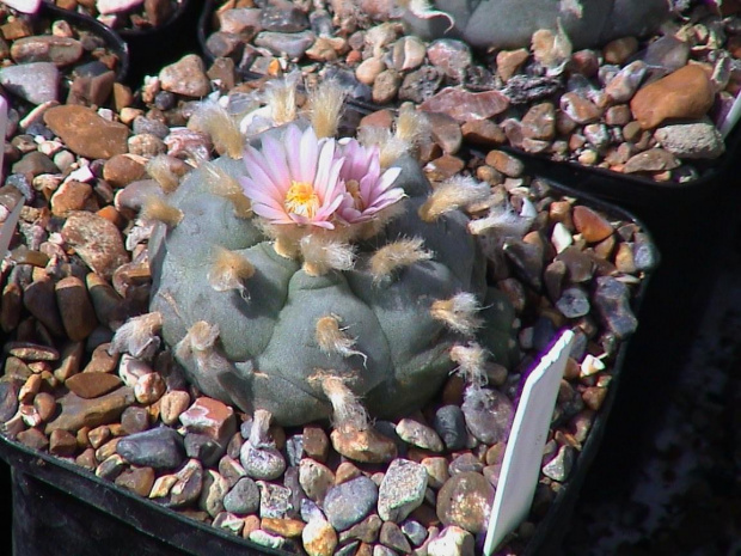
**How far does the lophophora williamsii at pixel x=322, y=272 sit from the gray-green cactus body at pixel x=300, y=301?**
Roughly 8 mm in a straight line.

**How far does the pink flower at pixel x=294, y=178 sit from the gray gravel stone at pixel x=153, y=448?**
Roughly 68 mm in a straight line.

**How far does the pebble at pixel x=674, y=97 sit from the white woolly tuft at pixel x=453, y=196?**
Roughly 114 mm in a straight line.

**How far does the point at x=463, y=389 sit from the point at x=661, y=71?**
Roughly 134 mm in a straight line.

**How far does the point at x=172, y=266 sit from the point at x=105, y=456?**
Roughly 44 mm in a straight line.

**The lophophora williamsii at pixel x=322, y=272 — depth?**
It's 301 mm away.

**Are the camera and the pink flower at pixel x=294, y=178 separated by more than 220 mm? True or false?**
true

